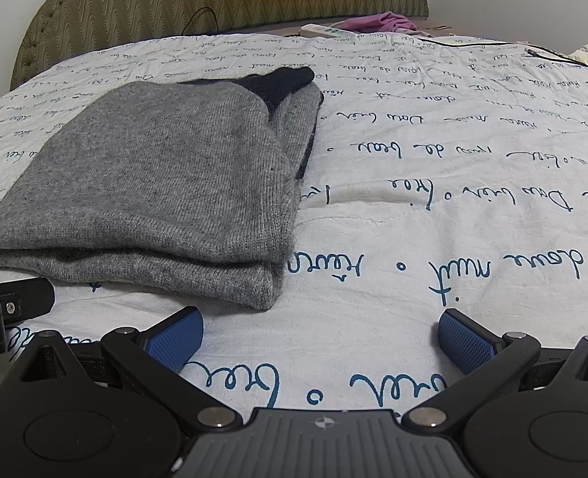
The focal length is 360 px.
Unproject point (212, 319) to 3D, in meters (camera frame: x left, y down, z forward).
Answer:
(0.033, 0.033, 0.141)

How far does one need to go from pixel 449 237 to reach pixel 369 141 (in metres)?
0.112

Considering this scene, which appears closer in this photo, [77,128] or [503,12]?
[77,128]

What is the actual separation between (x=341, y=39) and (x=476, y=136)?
475 mm

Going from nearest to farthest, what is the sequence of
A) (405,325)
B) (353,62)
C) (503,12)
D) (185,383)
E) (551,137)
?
(185,383) < (405,325) < (551,137) < (353,62) < (503,12)

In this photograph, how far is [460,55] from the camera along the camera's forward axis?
542 mm

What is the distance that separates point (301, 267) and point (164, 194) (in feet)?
0.271

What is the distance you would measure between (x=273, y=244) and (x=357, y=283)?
40mm

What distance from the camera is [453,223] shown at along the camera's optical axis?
182 millimetres

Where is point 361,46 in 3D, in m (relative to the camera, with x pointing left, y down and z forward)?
(-0.116, -0.345, 0.572)

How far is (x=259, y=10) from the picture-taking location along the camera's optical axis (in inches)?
44.19

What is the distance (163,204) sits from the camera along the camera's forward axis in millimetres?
172

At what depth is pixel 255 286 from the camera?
14.2cm

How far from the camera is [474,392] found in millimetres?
60

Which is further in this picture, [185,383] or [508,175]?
[508,175]

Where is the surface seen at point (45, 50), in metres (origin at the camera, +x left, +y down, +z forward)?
(0.720, -0.518, 0.731)

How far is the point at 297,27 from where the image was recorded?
3.714 ft

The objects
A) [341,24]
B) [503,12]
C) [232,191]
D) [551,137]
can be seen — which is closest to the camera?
[232,191]

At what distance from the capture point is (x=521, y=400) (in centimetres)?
5.4

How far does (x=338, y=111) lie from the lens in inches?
11.95

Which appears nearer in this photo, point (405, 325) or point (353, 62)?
point (405, 325)

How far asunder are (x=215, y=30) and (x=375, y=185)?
1.138 metres

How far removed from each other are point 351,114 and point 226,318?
0.745ft
